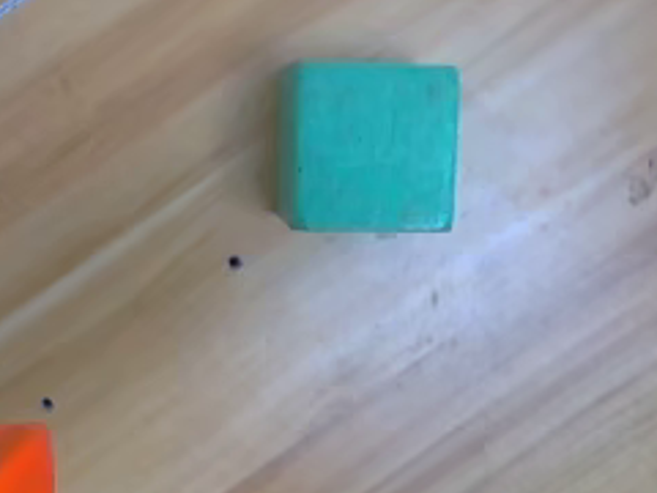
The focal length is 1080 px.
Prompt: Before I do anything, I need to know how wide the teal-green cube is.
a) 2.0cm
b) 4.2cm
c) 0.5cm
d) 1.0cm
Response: b) 4.2cm

